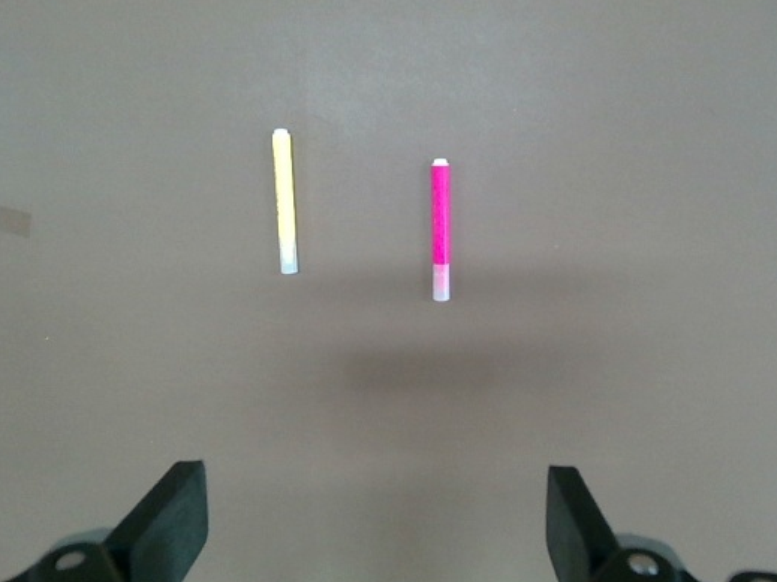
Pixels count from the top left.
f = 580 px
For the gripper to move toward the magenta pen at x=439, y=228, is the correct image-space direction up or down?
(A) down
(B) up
B

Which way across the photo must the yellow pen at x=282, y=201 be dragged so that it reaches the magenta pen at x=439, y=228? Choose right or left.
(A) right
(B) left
A

